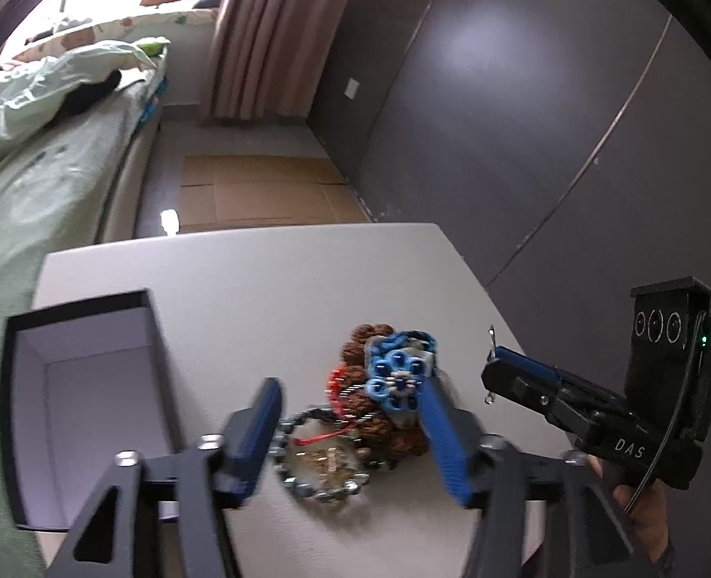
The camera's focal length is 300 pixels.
Check which of the white table at (x=260, y=278) and the surface at (x=319, y=157) is farther from the camera.
=> surface at (x=319, y=157)
At what distance from the camera does the surface at (x=504, y=168) appear in inches? Leave out the unit.
=> 23.4
Need the closer of the surface at (x=370, y=494) and the surface at (x=326, y=541) to the camera.
=> surface at (x=326, y=541)
How much farther than the surface at (x=449, y=544) is the surface at (x=339, y=238) from the camera in inches? Leave out the unit.
=> 5.9
